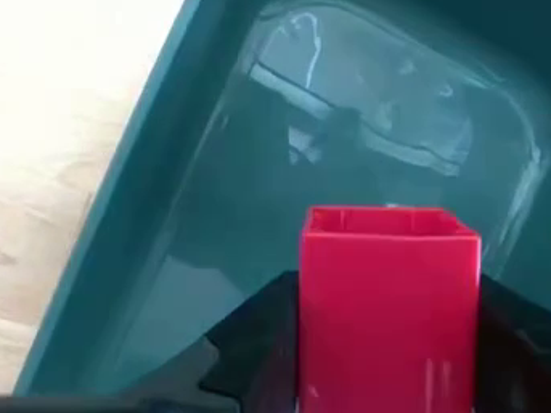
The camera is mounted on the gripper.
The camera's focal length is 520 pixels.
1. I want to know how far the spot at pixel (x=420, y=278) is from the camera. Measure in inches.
~3.4 inches
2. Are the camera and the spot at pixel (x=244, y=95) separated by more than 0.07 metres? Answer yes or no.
yes
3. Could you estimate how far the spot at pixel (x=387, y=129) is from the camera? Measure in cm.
~16.7 centimetres
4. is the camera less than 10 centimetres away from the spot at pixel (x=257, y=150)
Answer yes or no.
no
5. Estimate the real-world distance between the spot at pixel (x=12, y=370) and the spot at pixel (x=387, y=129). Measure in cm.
~14.2 centimetres
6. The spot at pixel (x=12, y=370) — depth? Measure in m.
~0.172 metres
